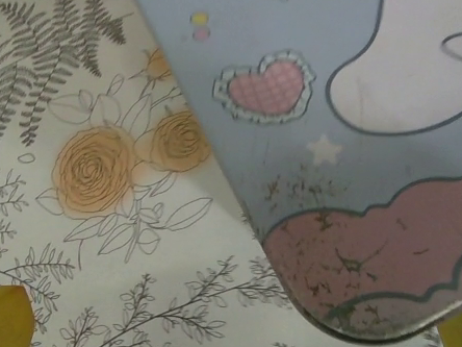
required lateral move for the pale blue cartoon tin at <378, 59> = right
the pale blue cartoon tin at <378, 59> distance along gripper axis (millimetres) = 6
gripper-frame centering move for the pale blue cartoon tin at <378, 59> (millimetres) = 27 to the right, 55 up
